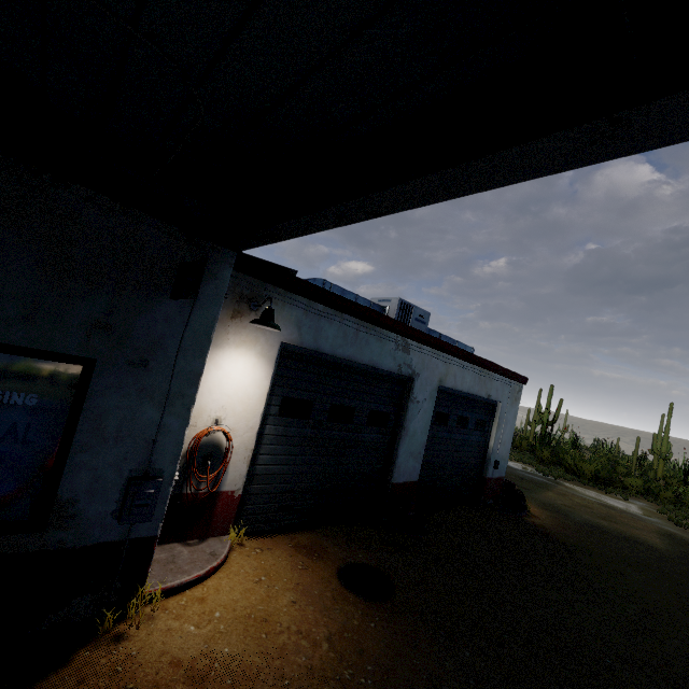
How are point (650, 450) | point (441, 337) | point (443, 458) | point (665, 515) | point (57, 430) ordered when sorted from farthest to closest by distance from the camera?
point (650, 450) > point (665, 515) > point (441, 337) > point (443, 458) > point (57, 430)

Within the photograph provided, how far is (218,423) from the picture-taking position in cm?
496

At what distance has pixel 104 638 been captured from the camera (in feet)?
10.7

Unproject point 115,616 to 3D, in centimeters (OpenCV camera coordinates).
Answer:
(-220, 261, 331)

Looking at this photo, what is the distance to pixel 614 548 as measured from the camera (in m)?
10.2

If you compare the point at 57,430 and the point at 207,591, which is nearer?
the point at 57,430

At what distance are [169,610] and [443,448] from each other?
7.11 m

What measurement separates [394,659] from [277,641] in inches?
53.4

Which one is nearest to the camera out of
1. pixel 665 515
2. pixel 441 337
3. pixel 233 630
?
pixel 233 630

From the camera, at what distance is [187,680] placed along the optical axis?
305cm

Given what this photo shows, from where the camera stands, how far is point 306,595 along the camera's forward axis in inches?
180

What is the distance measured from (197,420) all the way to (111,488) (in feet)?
4.74

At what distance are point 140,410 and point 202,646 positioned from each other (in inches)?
95.3

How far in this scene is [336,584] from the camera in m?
5.01

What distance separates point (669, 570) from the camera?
967cm

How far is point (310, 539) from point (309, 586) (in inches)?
49.0

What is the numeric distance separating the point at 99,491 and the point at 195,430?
4.85 feet

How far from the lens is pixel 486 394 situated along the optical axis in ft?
33.2

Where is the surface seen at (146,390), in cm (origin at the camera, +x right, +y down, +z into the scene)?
(-201, 47, 351)

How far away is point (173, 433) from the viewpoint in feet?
12.2

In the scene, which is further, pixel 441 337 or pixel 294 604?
pixel 441 337

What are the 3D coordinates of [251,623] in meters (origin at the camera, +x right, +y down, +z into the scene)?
(-1.04, 3.11, 3.83)

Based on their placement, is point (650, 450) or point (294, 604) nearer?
point (294, 604)
